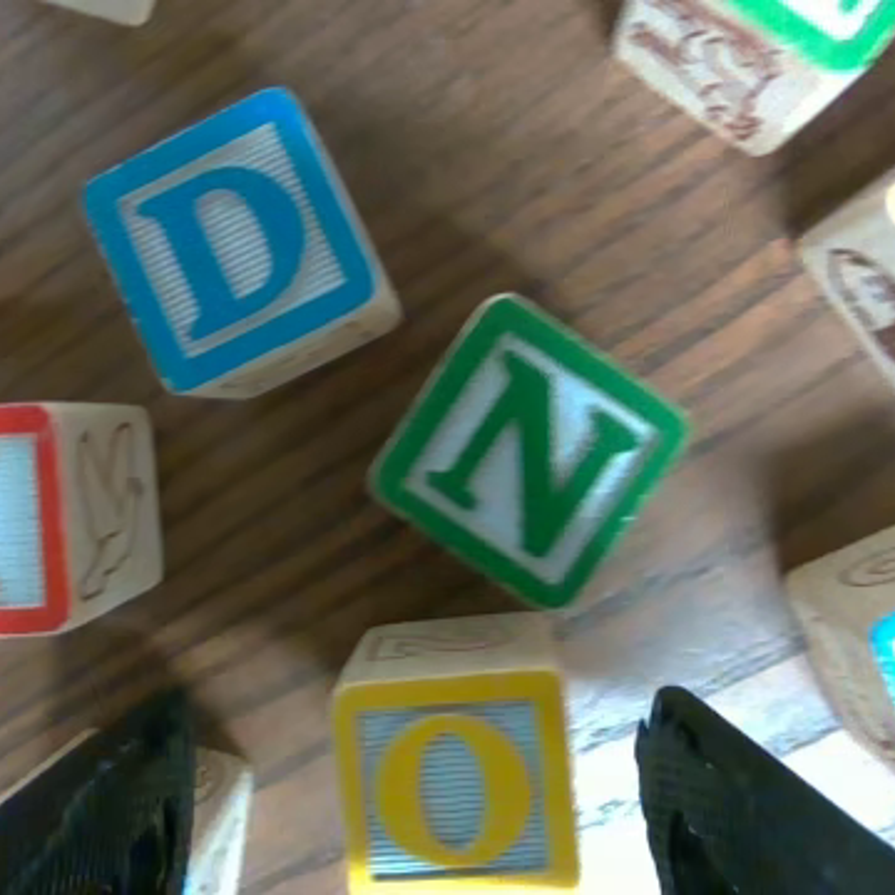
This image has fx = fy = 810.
Operator: Using the wrist camera's axes, express the position of the green-lettered cube at (535, 446) relative to the yellow cube at (451, 749) as left/right, up/down and forward/back distances.
Robot: right by 1.0 cm, up by 3.7 cm, back by 0.1 cm
Operator: if the fingers only open to 5 cm, is the green-lettered cube at (535, 446) narrow enough for them? Yes or no?
Robot: yes
